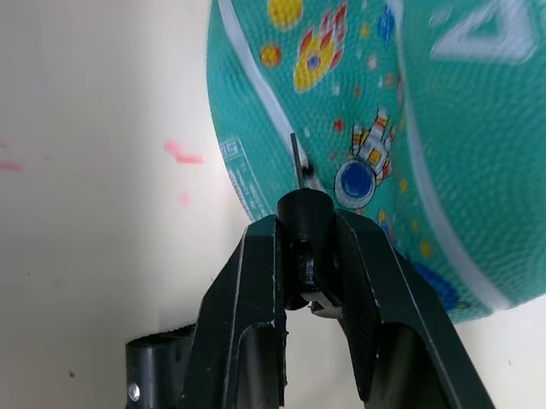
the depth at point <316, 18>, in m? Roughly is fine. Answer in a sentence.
That's 0.12m.
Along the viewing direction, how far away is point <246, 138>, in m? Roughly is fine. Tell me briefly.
Close to 0.13m.
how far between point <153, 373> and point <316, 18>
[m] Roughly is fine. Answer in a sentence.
The distance is about 0.15m.
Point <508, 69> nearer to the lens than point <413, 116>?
yes
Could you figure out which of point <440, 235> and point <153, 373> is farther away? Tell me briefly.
Point <153, 373>.
